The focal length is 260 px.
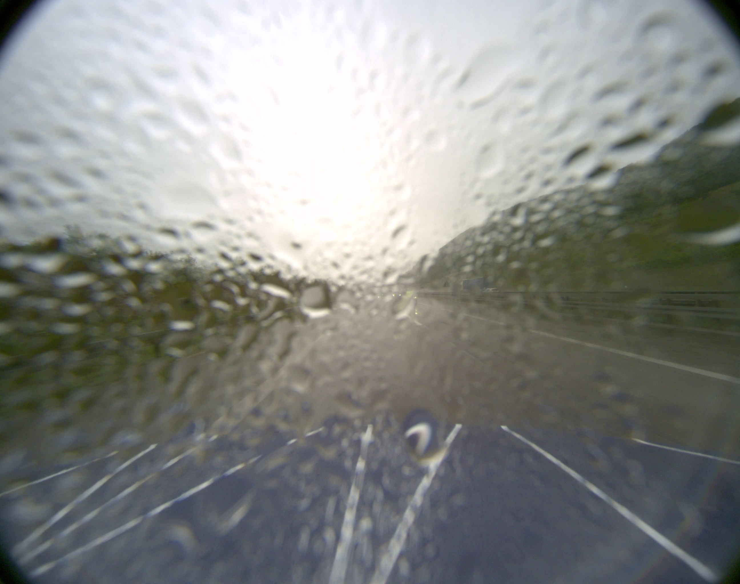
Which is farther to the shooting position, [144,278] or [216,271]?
[216,271]

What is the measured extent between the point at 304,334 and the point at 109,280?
10.3 m

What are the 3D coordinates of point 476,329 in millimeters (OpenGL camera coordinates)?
(3972, -1314, -9881)

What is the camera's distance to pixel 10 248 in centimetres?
1031

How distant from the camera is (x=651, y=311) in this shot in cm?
981

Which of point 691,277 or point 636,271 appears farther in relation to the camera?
point 636,271

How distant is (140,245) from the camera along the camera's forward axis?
1516cm

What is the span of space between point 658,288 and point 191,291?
47514 mm

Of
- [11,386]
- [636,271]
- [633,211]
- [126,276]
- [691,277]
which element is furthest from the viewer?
[633,211]

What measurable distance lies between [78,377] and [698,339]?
1805 centimetres

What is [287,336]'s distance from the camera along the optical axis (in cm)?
1032

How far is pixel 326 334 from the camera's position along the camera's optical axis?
1045 cm

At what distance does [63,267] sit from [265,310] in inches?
455

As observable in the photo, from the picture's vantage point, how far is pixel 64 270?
37.2ft

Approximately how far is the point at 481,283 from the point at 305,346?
5399 centimetres

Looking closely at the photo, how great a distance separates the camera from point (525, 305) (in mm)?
18208

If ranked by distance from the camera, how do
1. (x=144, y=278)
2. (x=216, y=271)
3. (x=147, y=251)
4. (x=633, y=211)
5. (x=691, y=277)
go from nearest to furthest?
(x=144, y=278)
(x=147, y=251)
(x=216, y=271)
(x=691, y=277)
(x=633, y=211)

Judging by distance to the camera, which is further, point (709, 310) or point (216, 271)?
point (216, 271)

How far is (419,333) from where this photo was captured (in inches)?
402

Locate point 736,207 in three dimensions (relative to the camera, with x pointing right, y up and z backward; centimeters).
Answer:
(5509, 1320, -3924)

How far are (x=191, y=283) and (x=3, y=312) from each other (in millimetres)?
10823

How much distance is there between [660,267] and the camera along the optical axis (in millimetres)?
33514

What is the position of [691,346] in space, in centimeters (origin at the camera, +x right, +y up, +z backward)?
(1069, -174, -868)
